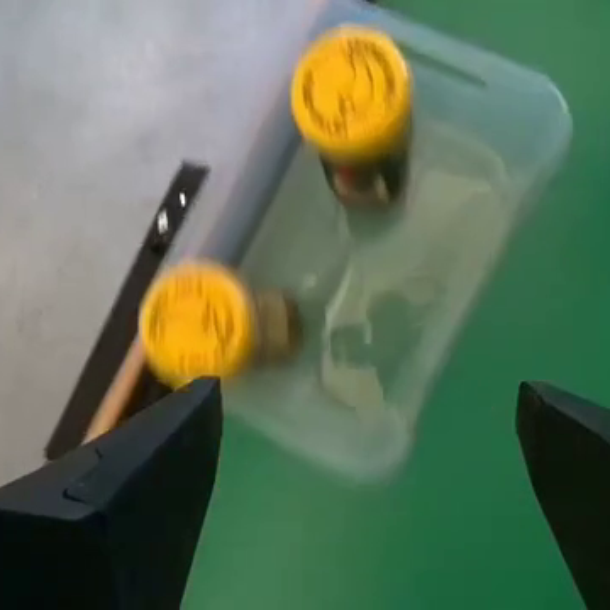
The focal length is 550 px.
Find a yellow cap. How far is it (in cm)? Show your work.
Position in the image: (353, 73)
Edge pixels: (292, 93), (410, 93)
Span in the image = 410 - 292 = 118 px
Real span ≈ 4.7 cm
Distance from the camera = focal length · real span / span in the image = 550 · 4.7 / 118 = 21.9 cm
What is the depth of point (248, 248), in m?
0.34
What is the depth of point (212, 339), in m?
0.22
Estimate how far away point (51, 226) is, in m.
1.29
